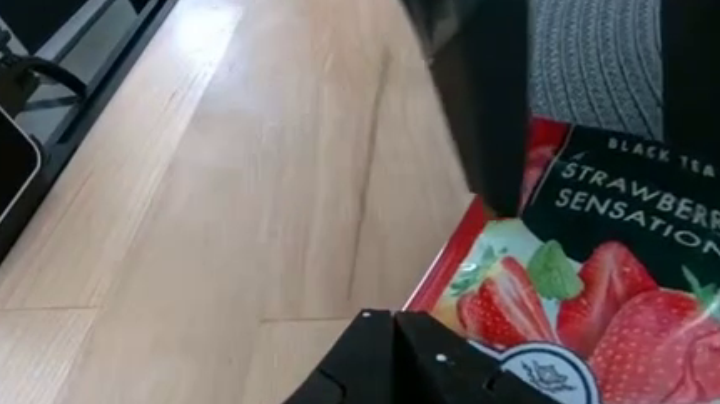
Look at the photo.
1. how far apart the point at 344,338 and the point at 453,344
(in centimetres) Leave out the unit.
1.7
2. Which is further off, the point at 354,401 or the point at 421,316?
point at 421,316
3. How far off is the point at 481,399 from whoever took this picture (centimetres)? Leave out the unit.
6.7
